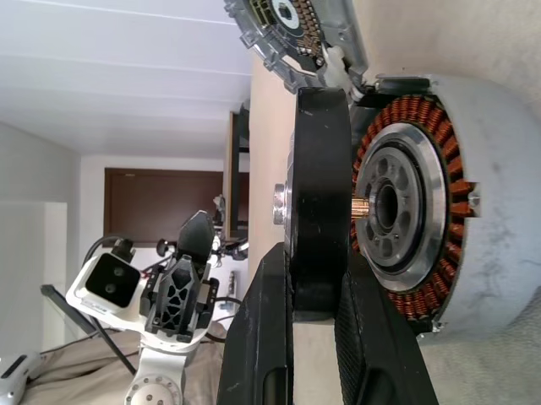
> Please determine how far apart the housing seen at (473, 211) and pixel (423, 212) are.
2 centimeters.
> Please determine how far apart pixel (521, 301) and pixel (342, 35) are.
10 centimeters.
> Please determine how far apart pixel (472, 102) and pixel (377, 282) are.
6 centimeters.
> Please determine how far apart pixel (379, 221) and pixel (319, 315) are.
6 centimeters.
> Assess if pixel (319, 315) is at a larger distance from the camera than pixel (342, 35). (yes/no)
No.
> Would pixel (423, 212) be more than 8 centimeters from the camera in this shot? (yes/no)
Yes.
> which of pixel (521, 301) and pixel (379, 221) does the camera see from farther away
Pixel (379, 221).
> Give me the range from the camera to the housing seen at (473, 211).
9 centimeters.
